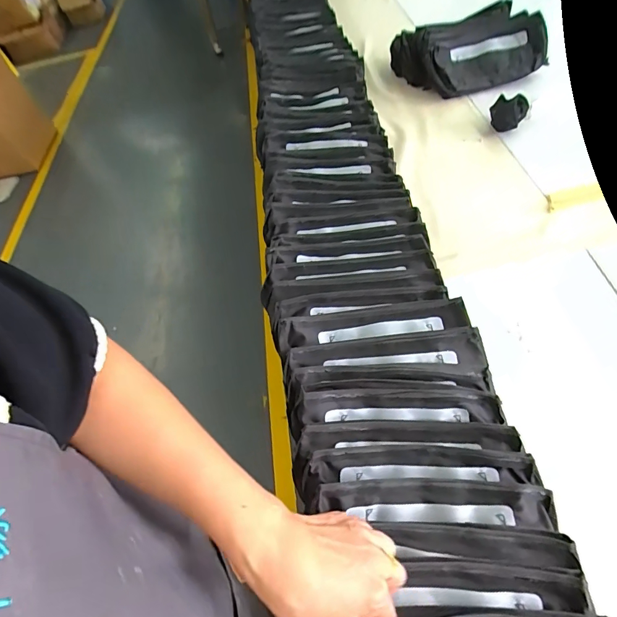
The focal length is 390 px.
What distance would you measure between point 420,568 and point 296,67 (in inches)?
39.93

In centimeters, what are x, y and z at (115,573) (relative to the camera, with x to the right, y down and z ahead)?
(-9.3, 12.7, 19.5)

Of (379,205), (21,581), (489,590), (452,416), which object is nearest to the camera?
(21,581)

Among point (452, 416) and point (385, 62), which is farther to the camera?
point (385, 62)

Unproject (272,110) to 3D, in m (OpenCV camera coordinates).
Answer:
(-0.077, -0.431, 0.837)

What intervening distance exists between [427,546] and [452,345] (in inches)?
8.53

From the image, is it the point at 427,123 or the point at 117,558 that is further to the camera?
the point at 427,123

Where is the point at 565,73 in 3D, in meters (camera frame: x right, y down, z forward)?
(0.560, -0.512, 0.820)

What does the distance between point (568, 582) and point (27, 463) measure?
1.374ft

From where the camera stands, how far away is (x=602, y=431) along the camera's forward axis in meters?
0.452

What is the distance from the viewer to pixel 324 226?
25.33 inches

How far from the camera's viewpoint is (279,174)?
709mm

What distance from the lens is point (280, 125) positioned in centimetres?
78.0

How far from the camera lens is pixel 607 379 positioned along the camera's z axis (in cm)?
46.3

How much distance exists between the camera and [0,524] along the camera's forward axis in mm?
144

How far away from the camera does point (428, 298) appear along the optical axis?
1.730 ft

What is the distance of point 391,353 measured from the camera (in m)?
0.486

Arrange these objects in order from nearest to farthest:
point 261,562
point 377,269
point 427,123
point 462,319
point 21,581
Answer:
point 21,581
point 261,562
point 462,319
point 377,269
point 427,123

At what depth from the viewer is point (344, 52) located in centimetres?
93.3

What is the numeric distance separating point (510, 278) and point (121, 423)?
51.5 cm

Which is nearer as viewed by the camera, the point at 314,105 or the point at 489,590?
the point at 489,590

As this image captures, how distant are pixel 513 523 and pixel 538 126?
84.1cm

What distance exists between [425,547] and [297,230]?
460 mm
